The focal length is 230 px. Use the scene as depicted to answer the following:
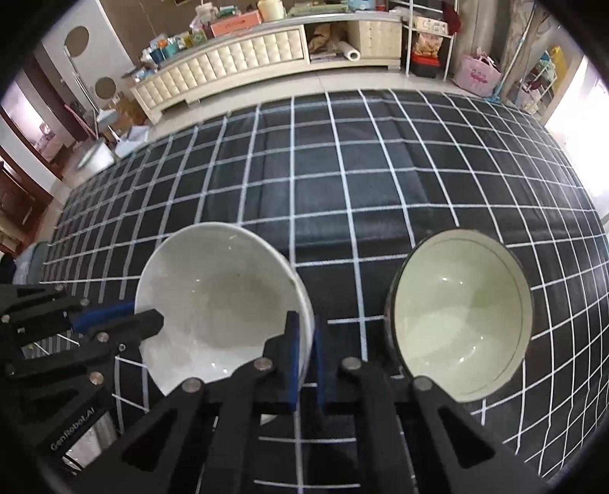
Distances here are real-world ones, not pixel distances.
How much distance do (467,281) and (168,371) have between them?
215 millimetres

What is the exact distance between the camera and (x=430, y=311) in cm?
15.7

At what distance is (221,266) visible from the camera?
0.464 feet

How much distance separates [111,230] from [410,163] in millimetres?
411

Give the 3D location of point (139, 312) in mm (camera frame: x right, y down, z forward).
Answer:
(-103, 34, 115)

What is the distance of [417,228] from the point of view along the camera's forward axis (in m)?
0.192

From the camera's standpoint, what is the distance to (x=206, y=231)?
12.1 centimetres

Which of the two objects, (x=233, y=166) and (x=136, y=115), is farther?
(x=136, y=115)

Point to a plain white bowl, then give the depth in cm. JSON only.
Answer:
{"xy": [220, 300], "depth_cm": 15.3}

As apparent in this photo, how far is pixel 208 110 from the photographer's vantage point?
3.632 ft

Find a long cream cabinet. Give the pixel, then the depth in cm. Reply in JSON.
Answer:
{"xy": [236, 72], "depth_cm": 103.4}

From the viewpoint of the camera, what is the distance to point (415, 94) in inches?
10.80

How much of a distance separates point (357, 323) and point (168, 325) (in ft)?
0.451

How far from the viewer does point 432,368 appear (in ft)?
0.430

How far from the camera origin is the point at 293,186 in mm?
228

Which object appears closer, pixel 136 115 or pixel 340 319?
pixel 340 319

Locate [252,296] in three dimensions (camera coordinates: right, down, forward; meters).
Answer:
(-0.035, 0.025, 0.151)

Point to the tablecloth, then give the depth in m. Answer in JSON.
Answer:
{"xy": [342, 182], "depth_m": 0.222}

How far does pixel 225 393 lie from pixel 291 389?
0.075ft

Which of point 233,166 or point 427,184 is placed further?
point 233,166
